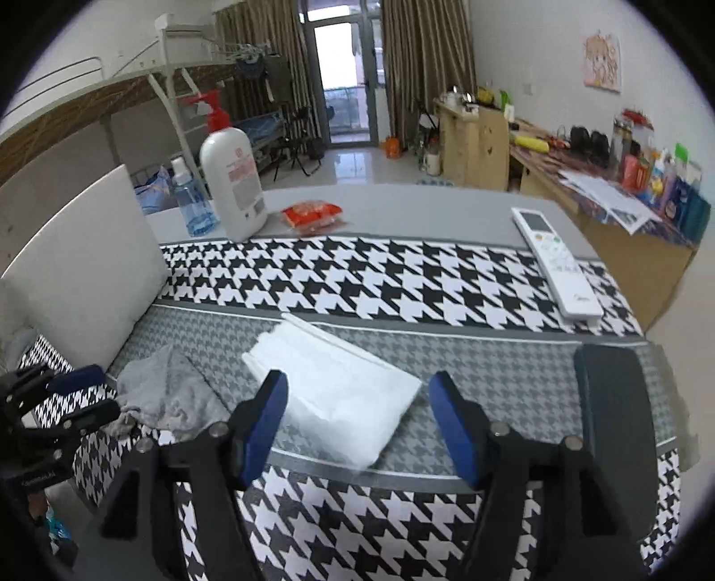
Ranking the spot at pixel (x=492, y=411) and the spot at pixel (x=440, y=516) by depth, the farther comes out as the spot at pixel (x=492, y=411).
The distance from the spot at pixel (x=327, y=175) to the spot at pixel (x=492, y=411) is 2888 millimeters.
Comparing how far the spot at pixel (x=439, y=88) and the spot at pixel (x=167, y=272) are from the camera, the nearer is the spot at pixel (x=167, y=272).
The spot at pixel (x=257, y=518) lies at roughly 116 millimeters from the camera.
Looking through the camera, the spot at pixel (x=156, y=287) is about 264 millimeters away.
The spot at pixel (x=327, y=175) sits 2635 millimeters from the camera.
